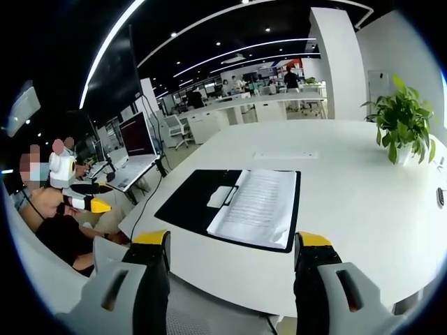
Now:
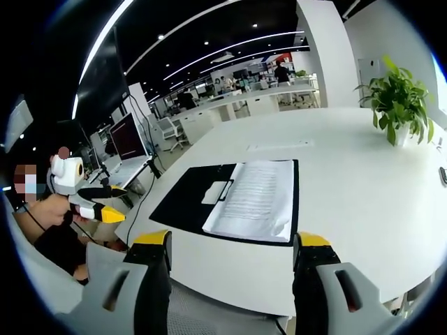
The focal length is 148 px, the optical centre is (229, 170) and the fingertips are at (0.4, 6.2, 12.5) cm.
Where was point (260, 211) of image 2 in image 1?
[262, 218]
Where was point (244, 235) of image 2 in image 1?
[245, 239]
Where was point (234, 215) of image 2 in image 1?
[237, 220]
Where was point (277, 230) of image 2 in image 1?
[276, 237]
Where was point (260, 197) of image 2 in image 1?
[262, 205]
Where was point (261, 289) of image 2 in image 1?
[258, 290]
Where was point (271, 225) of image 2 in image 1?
[270, 232]
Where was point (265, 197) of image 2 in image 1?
[267, 205]
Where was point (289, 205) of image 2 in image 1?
[288, 215]
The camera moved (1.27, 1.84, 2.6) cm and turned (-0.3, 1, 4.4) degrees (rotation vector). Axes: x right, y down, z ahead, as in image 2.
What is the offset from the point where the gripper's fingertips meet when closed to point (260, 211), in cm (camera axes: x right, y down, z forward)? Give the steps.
Same point in image 1: (262, 218)
Lens distortion: small
With the camera's turn undone = (262, 218) rotated by (0.3, -1, -4.4) degrees = (263, 214)
Shift in x = 263 - 260 = 3 px, too small to triangulate
Estimated depth ≈ 34.5 cm
Right of the camera ≈ 7.6 cm
Down from the camera ≈ 9.8 cm
Offset = (right, down, depth) - fingertips = (7.6, 9.8, 34.5) - (0.4, 6.2, 12.5) = (7.2, 3.6, 22.0) cm
Would the fingertips close on that exact spot? no
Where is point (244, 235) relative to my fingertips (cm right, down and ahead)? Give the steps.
Same point in image 1: (245, 239)
Lens distortion: small
With the camera's turn undone = (245, 239) rotated by (0.3, -1, -4.4) degrees = (248, 237)
Shift in x = 248 - 244 = 4 px, too small to triangulate
Estimated depth ≈ 30.2 cm
Right of the camera ≈ 3.2 cm
Down from the camera ≈ 14.3 cm
Offset = (right, down, depth) - fingertips = (3.2, 14.3, 30.2) - (0.4, 6.2, 12.5) = (2.8, 8.1, 17.7) cm
Would the fingertips close on that exact spot? no
